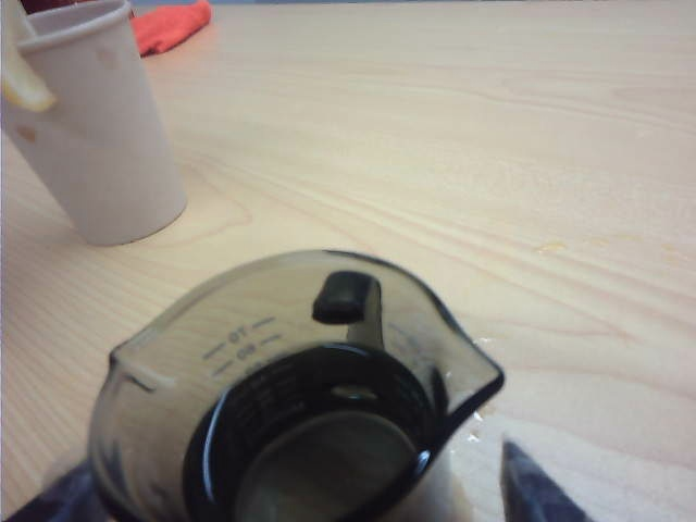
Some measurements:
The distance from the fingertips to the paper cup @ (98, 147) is 16.7 centimeters.
